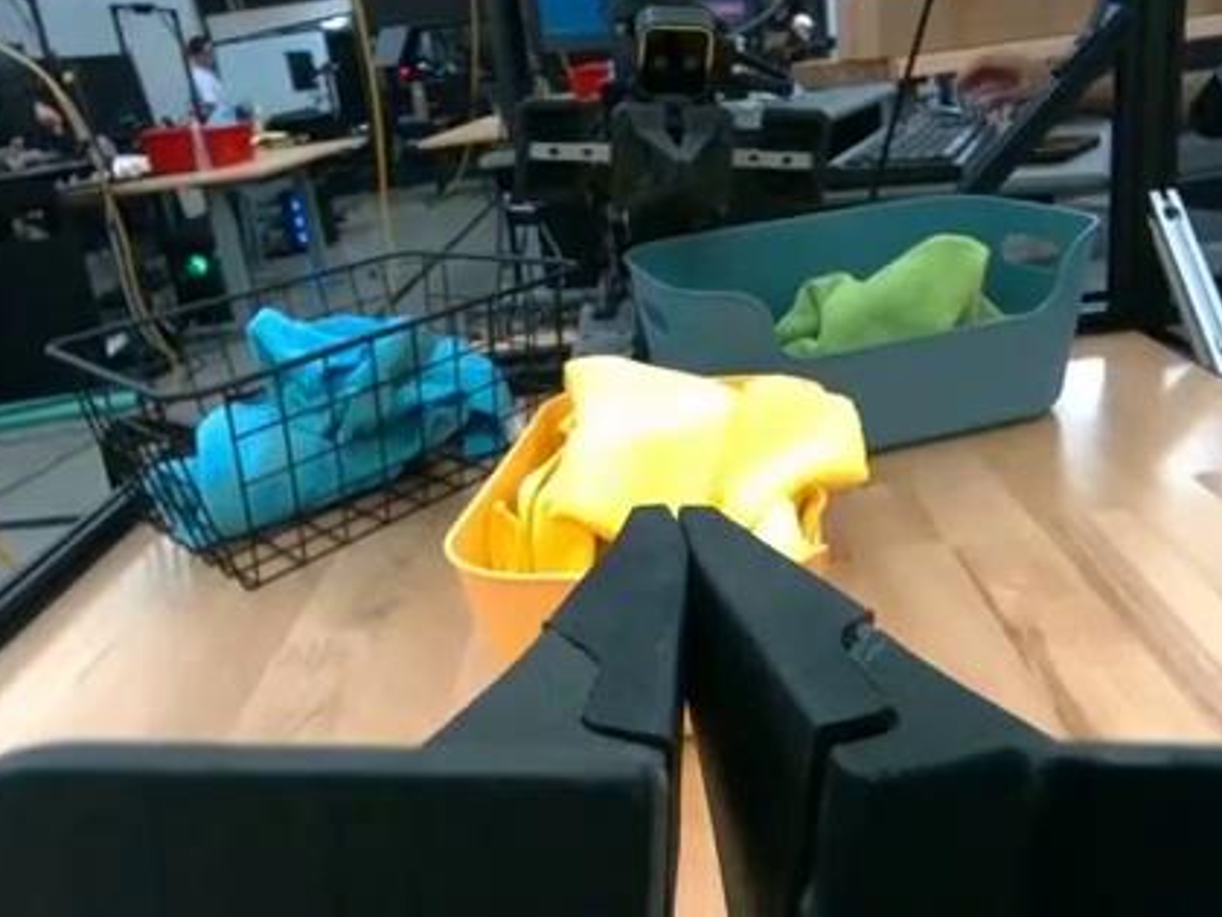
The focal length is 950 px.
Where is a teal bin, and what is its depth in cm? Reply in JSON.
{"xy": [964, 379], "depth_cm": 56.1}
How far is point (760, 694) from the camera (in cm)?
7.3
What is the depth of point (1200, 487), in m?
0.490
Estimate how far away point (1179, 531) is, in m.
0.453
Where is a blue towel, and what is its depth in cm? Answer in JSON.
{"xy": [394, 394], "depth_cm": 56.5}
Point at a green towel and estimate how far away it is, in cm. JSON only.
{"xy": [917, 301], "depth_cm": 55.6}
